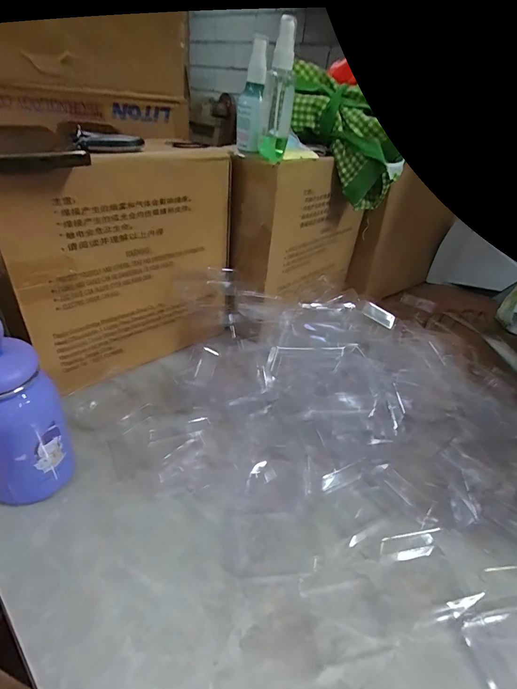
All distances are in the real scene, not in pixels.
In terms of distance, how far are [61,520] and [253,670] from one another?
20.9 centimetres

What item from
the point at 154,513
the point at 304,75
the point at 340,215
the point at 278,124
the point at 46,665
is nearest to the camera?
the point at 46,665

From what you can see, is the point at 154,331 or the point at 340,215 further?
the point at 340,215

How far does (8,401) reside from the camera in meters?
0.284

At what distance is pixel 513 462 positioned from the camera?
431 mm

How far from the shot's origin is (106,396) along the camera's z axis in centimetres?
47.2

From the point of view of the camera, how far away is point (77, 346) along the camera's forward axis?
1.484ft

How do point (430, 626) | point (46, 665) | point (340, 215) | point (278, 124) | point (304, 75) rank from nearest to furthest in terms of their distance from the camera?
1. point (46, 665)
2. point (430, 626)
3. point (278, 124)
4. point (304, 75)
5. point (340, 215)

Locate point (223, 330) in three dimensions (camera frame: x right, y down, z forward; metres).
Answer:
(-0.057, -0.023, 0.600)

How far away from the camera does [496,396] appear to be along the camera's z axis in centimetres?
52.7

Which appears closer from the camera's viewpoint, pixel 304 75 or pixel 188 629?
pixel 188 629

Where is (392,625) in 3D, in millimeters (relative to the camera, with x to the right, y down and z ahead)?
(108, 226, 293)

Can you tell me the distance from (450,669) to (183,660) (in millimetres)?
201

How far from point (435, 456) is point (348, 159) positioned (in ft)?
1.366

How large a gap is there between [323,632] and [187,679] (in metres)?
0.105

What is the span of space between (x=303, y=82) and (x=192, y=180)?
9.77 inches

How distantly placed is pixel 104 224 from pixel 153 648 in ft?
1.287

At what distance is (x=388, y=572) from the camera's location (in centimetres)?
32.6

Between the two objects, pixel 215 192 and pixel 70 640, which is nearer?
pixel 70 640

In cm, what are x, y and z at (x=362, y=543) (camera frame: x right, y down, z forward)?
(9.8, 18.8, 34.5)

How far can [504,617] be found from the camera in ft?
1.004

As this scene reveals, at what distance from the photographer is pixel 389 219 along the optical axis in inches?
26.65

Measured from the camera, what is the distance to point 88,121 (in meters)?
0.583
